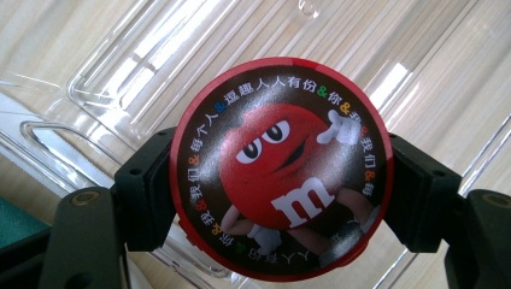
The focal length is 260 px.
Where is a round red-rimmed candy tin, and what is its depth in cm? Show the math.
Position in the image: (281, 149)
Edge pixels: (170, 169), (392, 169)
Size in pixels = 392 − 170 = 222 px
Physical size ≈ 6.4 cm
Depth = focal length × physical size ÷ size in pixels = 260 × 6.4 ÷ 222 = 7.5 cm
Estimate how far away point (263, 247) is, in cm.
7.5
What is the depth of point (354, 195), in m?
0.075
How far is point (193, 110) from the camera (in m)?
0.074
